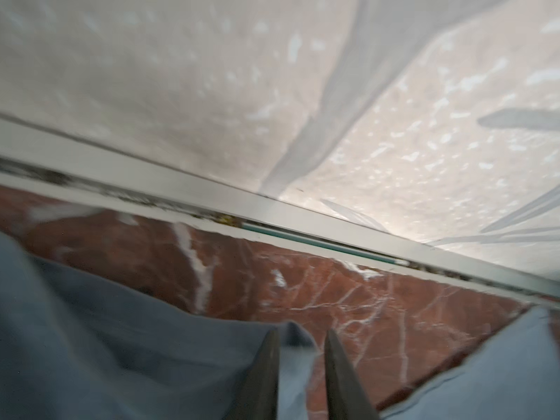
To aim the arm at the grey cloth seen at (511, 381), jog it 235mm right and 188mm down.
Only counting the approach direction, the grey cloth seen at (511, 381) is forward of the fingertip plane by 88mm.
